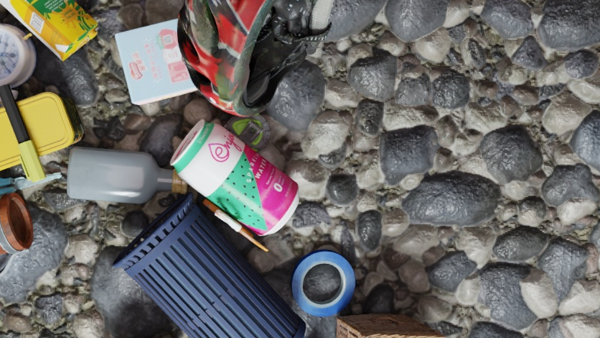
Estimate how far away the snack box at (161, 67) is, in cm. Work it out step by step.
Opposite edges: (144, 26), (164, 99)
Actual span ≈ 10.1 cm
Apparent span = √((164 - 144)² + (99 - 26)²) = 76 px
Focal length ≈ 660 px
Depth = focal length × actual span / apparent span = 660 × 10.1 / 76 = 87.7 cm
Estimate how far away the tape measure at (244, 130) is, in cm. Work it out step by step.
Opposite edges: (231, 117), (266, 144)
Actual span ≈ 6.1 cm
Apparent span = √((266 - 231)² + (144 - 117)²) = 44 px
Depth = focal length × actual span / apparent span = 660 × 6.1 / 44 = 91.5 cm
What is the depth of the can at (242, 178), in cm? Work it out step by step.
Opposite edges: (183, 139), (290, 220)
Actual span ≈ 17.8 cm
Apparent span = √((290 - 183)² + (220 - 139)²) = 134 px
Depth = focal length × actual span / apparent span = 660 × 17.8 / 134 = 87.7 cm
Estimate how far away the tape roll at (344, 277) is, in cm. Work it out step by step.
Opposite edges: (323, 250), (323, 317)
Actual span ≈ 9.5 cm
Apparent span = 317 - 250 = 67 px
Depth = focal length × actual span / apparent span = 660 × 9.5 / 67 = 93.6 cm
